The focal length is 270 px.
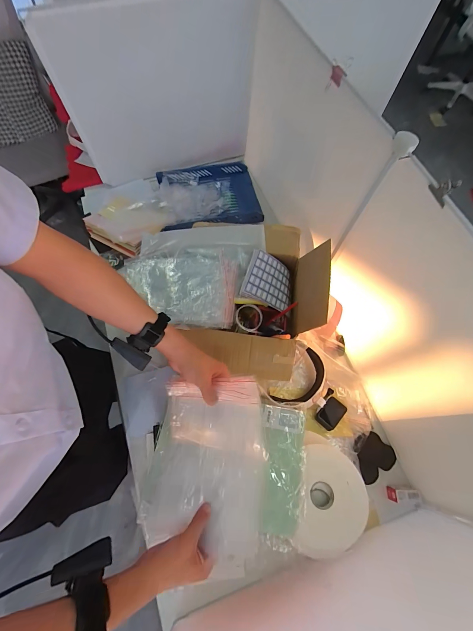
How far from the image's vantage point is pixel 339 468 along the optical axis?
0.577 metres

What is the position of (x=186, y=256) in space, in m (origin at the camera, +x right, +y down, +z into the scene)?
(-0.123, -0.146, 0.671)

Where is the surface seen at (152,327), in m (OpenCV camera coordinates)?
(-0.140, 0.019, 0.451)

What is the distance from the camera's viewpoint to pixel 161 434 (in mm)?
607

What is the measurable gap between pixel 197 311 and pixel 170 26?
78.1 cm

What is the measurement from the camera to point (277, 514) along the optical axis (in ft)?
1.776

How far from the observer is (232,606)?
525mm

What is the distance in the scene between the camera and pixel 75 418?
1.321 ft

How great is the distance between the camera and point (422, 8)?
2.265ft

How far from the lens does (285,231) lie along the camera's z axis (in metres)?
0.707

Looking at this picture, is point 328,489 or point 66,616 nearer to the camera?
point 66,616

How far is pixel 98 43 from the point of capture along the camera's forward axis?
88.5cm

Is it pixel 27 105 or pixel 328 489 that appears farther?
pixel 27 105

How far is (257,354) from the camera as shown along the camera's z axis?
60.9 centimetres

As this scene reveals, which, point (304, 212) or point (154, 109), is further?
point (154, 109)

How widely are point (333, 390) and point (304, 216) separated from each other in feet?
1.525

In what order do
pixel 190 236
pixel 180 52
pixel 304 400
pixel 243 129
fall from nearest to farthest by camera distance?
pixel 304 400
pixel 190 236
pixel 180 52
pixel 243 129

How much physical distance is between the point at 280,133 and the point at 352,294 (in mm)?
569

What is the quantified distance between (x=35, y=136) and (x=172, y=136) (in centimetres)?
87.6

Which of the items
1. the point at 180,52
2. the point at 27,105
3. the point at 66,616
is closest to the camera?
the point at 66,616

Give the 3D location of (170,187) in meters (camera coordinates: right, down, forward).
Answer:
(-0.226, -0.439, 0.931)

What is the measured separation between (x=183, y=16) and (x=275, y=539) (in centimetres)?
121.1

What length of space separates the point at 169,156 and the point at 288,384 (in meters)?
1.173
